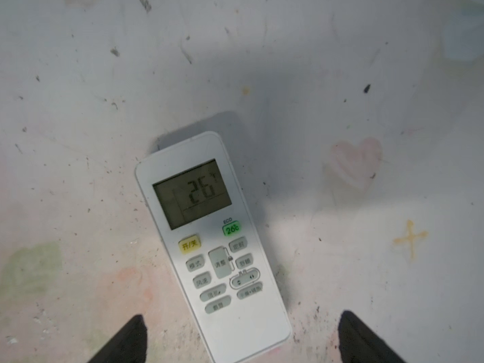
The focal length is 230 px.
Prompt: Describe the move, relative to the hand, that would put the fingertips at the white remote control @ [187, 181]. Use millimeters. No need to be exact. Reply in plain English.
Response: 29 mm left, 33 mm up and 62 mm forward in the gripper frame.

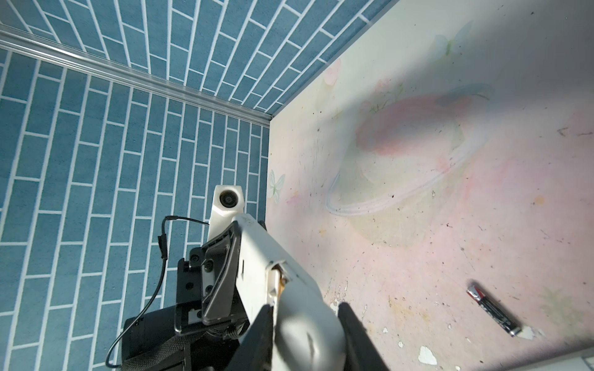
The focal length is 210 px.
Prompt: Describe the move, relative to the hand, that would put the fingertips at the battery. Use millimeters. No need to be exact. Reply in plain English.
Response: 180 mm right, 88 mm down and 56 mm forward in the gripper frame.

